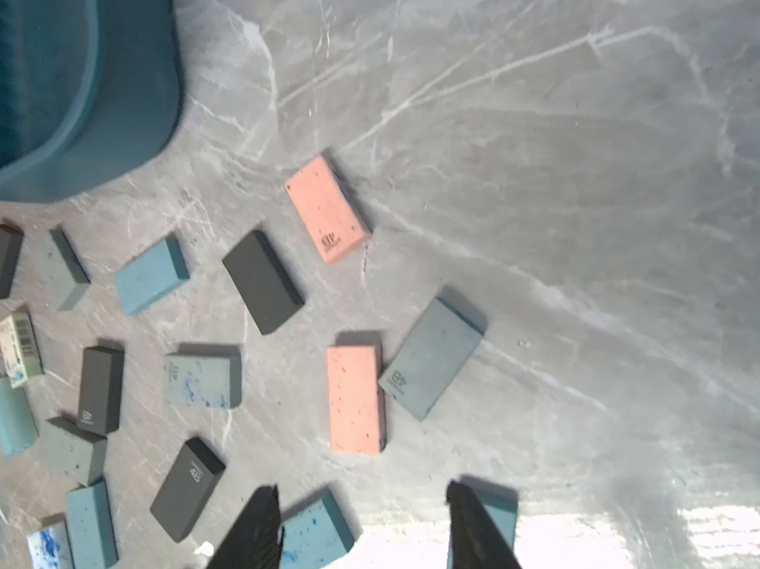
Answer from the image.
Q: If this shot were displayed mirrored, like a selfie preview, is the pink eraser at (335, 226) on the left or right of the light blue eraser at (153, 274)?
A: left
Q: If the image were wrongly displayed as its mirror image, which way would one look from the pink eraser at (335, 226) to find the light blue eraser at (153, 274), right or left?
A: right
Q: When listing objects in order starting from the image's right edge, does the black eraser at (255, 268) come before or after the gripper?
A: after
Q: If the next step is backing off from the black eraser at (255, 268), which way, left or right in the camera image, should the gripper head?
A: right
